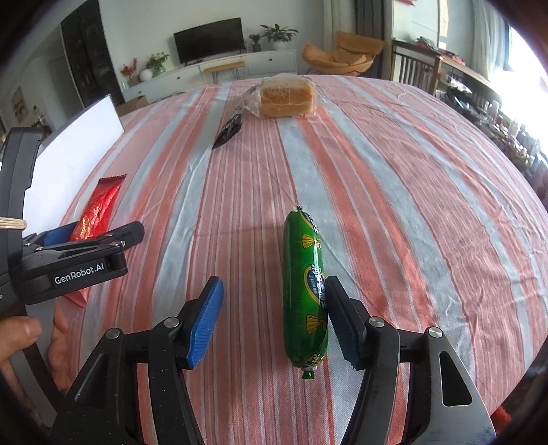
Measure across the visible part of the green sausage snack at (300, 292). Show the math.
True size ≈ 2.0 cm
Edge pixels: (283, 293), (324, 292)
Size in pixels = sqrt((324 - 283)^2 + (293 - 292)^2) = 41 px
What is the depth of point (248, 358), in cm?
9.4
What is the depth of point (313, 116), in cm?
25.9
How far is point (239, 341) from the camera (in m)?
0.101
